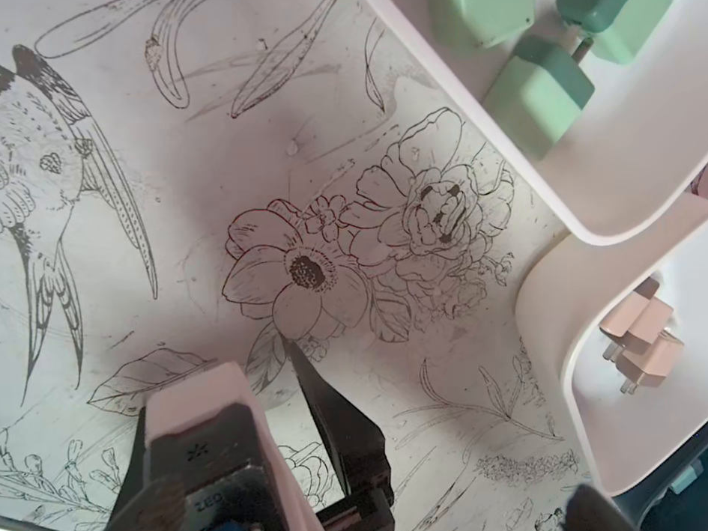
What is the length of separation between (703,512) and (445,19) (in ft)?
2.284

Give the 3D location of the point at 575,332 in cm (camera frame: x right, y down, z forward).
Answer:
(12.8, 3.6, 28.7)

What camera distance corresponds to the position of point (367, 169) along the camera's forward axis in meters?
0.251

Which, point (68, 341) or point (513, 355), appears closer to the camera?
point (68, 341)

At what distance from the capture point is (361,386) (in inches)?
12.94

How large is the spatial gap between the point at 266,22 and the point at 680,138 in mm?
224

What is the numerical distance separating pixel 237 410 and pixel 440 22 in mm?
168

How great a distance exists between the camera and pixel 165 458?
141 mm

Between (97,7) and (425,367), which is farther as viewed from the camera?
(425,367)

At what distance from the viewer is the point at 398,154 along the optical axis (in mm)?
254

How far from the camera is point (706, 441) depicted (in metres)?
0.475

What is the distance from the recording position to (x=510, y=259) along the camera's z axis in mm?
330

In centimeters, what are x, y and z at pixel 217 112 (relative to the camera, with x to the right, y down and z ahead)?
(-5.6, -6.0, 20.8)

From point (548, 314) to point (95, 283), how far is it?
24.8 cm

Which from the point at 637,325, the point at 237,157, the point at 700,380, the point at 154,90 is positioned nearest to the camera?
the point at 154,90

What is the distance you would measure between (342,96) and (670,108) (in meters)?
0.188

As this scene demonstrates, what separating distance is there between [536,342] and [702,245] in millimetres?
143

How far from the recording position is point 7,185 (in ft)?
0.629

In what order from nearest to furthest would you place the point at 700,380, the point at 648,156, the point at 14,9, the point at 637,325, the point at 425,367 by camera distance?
1. the point at 14,9
2. the point at 648,156
3. the point at 425,367
4. the point at 637,325
5. the point at 700,380

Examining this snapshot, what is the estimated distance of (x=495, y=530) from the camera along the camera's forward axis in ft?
1.707

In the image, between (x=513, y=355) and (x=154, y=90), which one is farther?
(x=513, y=355)

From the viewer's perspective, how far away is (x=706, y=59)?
0.261 metres

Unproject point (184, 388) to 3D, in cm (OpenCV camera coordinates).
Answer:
(-5.1, 3.5, 16.0)
